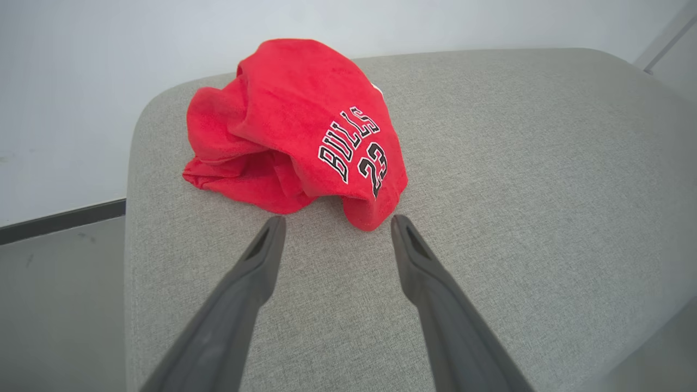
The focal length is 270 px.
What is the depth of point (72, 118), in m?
0.41
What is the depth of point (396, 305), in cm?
19.2
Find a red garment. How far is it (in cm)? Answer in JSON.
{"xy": [293, 135], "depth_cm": 14.5}
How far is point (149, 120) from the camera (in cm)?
30.7
